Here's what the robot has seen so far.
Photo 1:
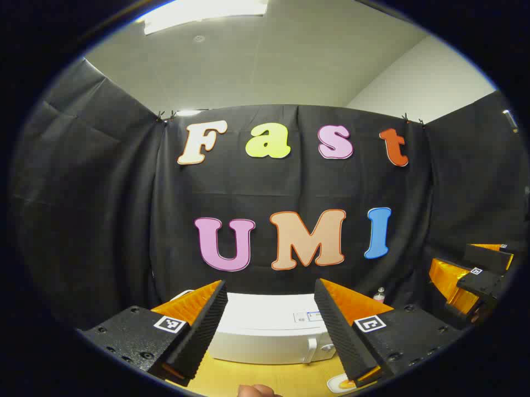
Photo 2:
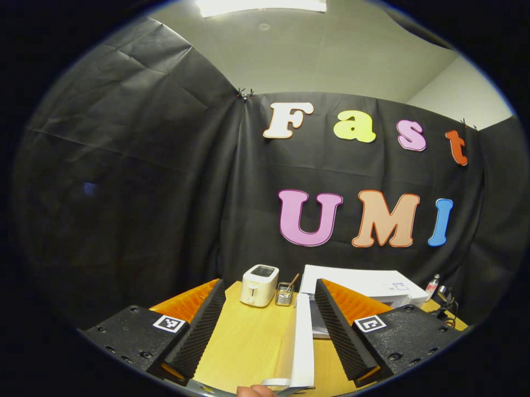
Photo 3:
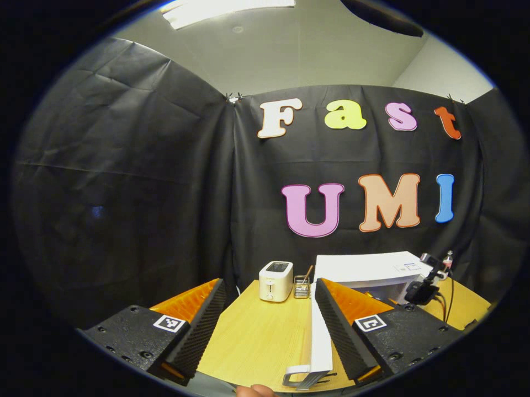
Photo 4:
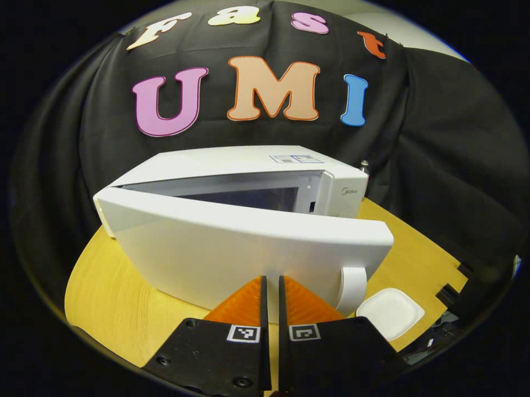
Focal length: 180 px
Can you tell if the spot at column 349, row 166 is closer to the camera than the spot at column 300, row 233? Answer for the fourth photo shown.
no
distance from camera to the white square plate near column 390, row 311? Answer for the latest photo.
20.7 centimeters
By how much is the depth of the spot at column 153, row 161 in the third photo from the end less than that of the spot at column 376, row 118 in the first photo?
28.2 centimeters
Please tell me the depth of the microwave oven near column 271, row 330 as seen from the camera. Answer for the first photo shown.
33.3 centimeters
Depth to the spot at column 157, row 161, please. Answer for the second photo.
52.7 centimeters
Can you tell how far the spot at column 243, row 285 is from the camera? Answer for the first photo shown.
74.9 centimeters
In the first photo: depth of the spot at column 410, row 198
71.4 centimeters
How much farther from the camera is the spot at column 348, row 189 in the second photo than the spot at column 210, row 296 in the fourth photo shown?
57.5 centimeters
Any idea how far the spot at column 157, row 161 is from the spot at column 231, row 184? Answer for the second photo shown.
46.6 centimeters
